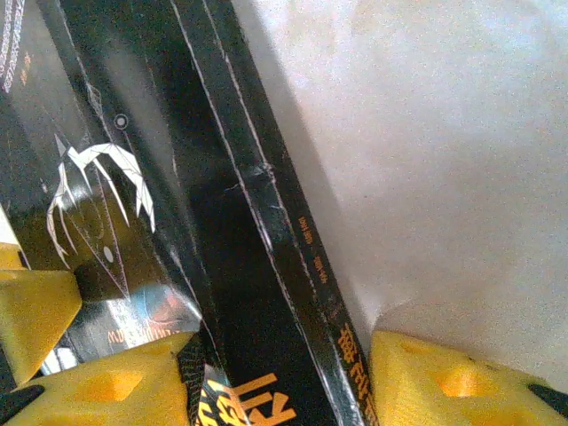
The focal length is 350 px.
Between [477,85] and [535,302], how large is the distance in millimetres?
44

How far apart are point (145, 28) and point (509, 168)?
8.4cm

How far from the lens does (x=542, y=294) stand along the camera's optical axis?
0.068 meters

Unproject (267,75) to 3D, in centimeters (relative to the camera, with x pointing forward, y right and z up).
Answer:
(8.7, -0.4, 3.5)

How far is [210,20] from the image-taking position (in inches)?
2.92

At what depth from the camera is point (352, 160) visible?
8.1 cm

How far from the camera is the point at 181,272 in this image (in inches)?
3.68

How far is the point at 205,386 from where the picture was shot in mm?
101

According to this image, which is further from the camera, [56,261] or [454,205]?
[56,261]

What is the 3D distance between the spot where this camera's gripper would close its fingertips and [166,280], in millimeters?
39

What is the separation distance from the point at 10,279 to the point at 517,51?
14.9 centimetres

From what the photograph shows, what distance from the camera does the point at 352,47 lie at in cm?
7.5

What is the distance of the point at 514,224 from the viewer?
0.067 m

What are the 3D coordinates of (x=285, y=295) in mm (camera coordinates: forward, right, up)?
(81, 0, -18)

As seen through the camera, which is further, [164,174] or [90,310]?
[90,310]

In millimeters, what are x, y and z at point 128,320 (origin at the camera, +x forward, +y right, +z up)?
(120, -54, -36)

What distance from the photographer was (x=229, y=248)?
8.4cm

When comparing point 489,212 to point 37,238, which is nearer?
point 489,212

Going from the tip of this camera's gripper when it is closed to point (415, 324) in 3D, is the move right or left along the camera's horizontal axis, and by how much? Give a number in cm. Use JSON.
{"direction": "right", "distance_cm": 3.1}

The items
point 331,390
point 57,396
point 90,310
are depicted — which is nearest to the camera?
point 57,396

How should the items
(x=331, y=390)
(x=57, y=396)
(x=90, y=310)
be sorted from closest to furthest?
(x=57, y=396), (x=331, y=390), (x=90, y=310)

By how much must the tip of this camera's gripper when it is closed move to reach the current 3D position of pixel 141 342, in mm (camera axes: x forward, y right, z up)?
(24, -49, -7)

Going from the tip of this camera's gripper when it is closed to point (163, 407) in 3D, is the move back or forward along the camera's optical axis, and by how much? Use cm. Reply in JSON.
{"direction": "back", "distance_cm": 2.6}

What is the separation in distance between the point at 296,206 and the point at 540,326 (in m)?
0.056

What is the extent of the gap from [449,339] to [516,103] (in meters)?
0.052

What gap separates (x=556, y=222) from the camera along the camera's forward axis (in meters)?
0.064

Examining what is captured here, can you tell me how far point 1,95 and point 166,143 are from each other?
9.7cm
